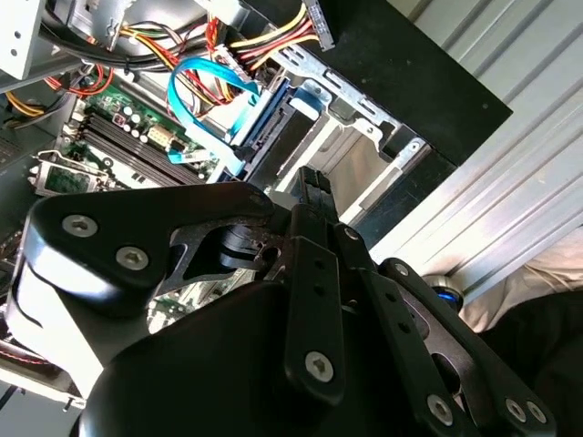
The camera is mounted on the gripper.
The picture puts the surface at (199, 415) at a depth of 5.6 cm.
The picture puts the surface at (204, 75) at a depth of 29.3 cm.
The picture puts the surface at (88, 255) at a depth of 7.0 cm.
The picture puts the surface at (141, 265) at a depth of 7.5 cm.
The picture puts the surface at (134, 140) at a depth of 35.8 cm.
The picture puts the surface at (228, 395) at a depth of 6.1 cm.
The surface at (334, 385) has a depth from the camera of 6.4 cm.
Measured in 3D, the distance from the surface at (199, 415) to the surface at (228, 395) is 0.6 cm.
